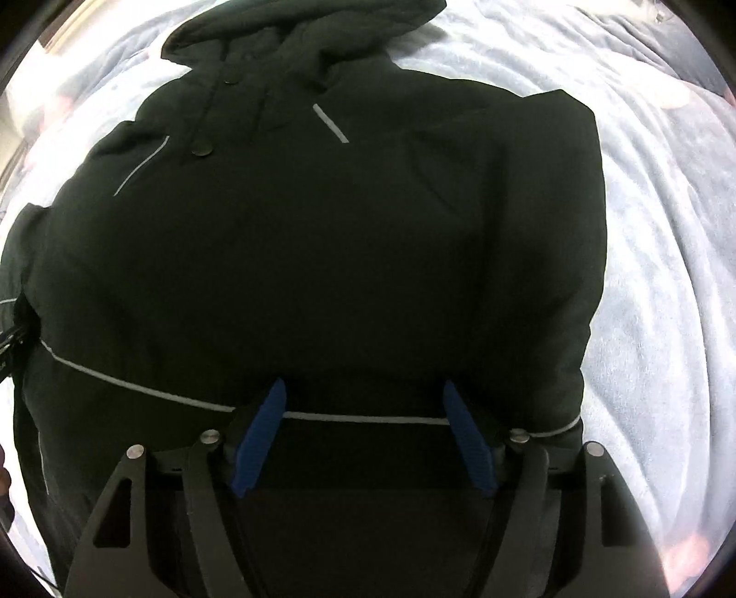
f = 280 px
<question>Report the depth value at the jacket at 345,229. Report lengths in cm.</question>
<answer>roughly 11.9 cm</answer>
<question>What's the straight distance from the jacket at 345,229 over to point 361,120, in cm?</question>
<answer>roughly 6.9 cm</answer>
<question>How far away does point 361,120 sit from the point where this was shot, in cm?</question>
<answer>roughly 13.0 cm</answer>
<question>Does point 159,326 appear deeper in the image than point 228,112?</question>
<answer>no</answer>
<question>Need depth of point 606,334 from the camera. Report lengths in cm.</question>
<answer>roughly 11.1 cm</answer>
<question>depth of point 344,347
Report lengths in cm.</question>
<answer>roughly 11.5 cm</answer>
<question>I want to know how far point 327,290 is from point 417,402. Report lengths in cm.</question>
<answer>roughly 6.0 cm</answer>
